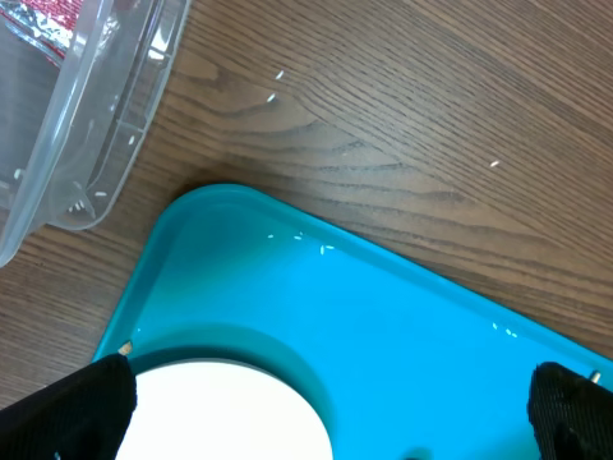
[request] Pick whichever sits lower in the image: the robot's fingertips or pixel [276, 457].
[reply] Pixel [276, 457]
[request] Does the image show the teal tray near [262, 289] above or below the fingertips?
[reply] Above
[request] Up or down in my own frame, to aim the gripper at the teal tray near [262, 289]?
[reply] Down
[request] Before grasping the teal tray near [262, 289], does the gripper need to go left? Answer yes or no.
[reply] Yes
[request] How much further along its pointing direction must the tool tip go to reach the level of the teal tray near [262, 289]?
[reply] 16.9 centimeters
